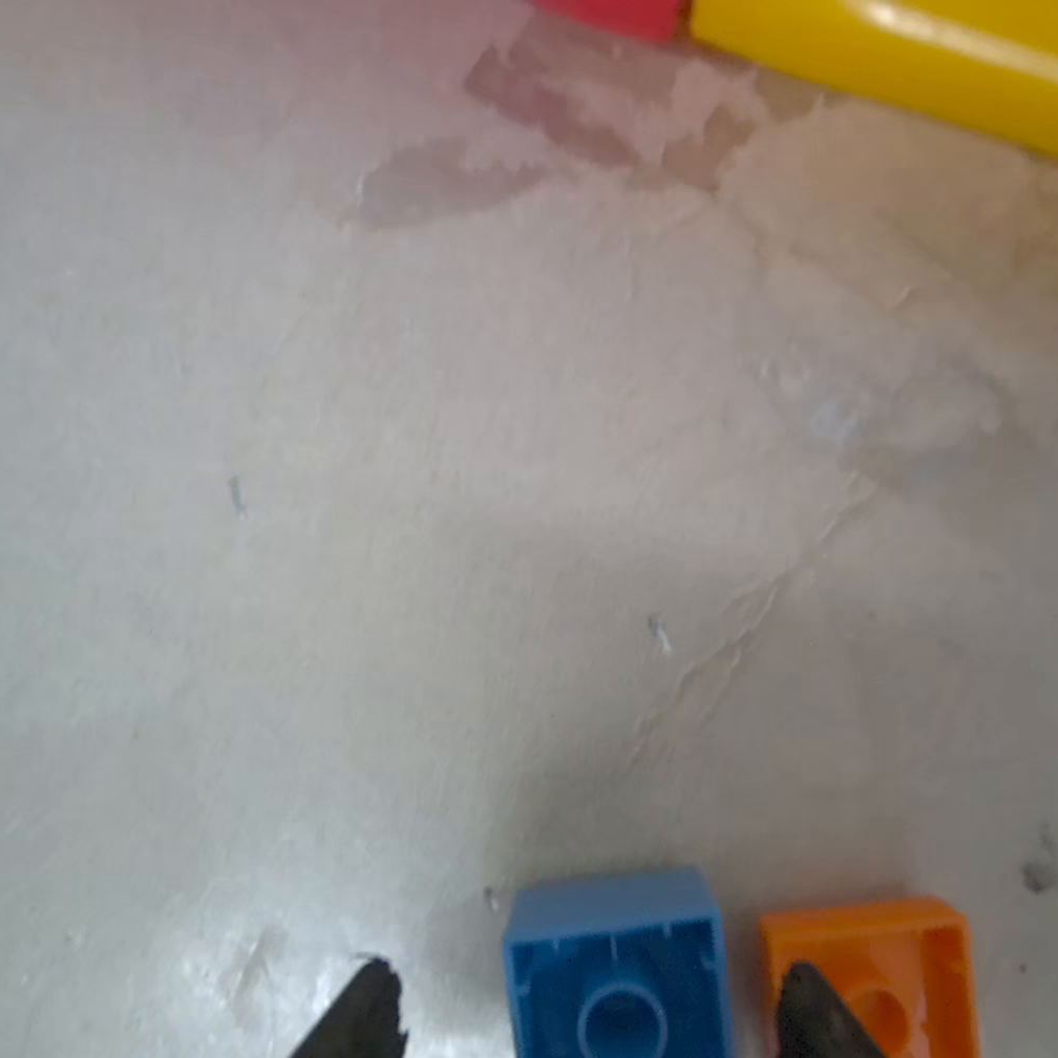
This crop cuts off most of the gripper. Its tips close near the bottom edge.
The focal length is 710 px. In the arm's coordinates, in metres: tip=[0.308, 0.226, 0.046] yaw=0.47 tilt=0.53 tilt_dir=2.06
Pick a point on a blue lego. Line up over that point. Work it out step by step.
Blue lego: pixel (611, 947)
Where the gripper would land: (581, 1017)
Error right in the image: about 0.005 m
Error up in the image: about 0.009 m
Image right, in the arm's axes = (cos(yaw), sin(yaw)) = (cos(0.47), sin(0.47)) = (0.892, 0.453)
Image up, in the arm's axes = (-sin(yaw), cos(yaw)) = (-0.453, 0.892)
Move = error right * image right + error up * image up = 0.005 * (0.892, 0.453) + 0.009 * (-0.453, 0.892) = (0.000, 0.010) m
New position = tip + move = (0.308, 0.226) + (0.000, 0.010) = (0.308, 0.236) m
Distance to move = sqrt(0.000^2 + 0.010^2) = 0.010 m
Already lined up (within 0.02 m)? 0.010 < 0.02, so yes
